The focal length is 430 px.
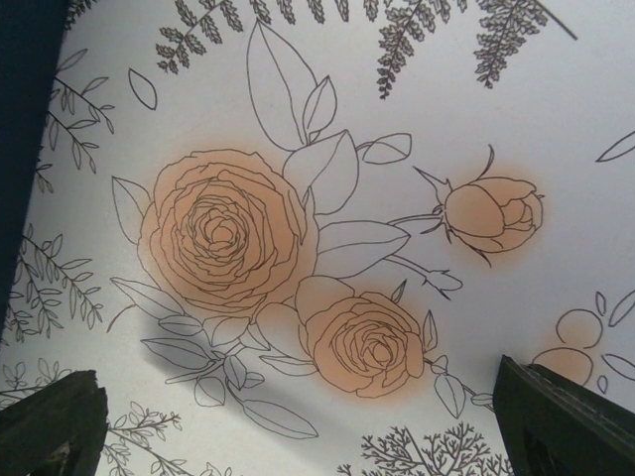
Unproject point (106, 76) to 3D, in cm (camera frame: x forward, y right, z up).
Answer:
(8.9, -4.5, 3.4)

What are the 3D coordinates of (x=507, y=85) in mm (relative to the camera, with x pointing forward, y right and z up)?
(81, 36, 29)

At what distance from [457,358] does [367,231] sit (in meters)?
0.036

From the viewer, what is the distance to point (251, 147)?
0.090 meters

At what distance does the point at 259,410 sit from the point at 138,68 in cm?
8.5

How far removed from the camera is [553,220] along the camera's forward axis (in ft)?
0.286

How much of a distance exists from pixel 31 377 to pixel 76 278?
0.035 metres

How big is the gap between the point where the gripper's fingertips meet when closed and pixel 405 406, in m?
0.024

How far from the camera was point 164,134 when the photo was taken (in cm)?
9.1

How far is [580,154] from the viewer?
3.27 inches

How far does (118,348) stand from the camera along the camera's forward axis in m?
0.107

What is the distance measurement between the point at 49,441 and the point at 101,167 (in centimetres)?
5.7

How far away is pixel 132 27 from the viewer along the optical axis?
3.38 inches

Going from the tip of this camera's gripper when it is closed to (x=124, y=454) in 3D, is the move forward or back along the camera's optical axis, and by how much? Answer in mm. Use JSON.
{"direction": "forward", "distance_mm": 21}

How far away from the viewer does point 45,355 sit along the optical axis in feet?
0.362

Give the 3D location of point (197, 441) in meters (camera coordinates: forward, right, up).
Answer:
(0.112, -0.032, -0.055)

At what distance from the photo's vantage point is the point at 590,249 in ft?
0.288

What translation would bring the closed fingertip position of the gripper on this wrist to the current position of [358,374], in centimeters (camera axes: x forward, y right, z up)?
(0.6, 1.2, 0.2)

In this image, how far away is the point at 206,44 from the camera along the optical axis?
0.085 m

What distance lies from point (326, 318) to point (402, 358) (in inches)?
0.77

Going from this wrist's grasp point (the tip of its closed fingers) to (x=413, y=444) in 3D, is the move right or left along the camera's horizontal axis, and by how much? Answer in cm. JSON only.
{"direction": "right", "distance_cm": 2.5}

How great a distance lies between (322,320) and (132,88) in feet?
0.216
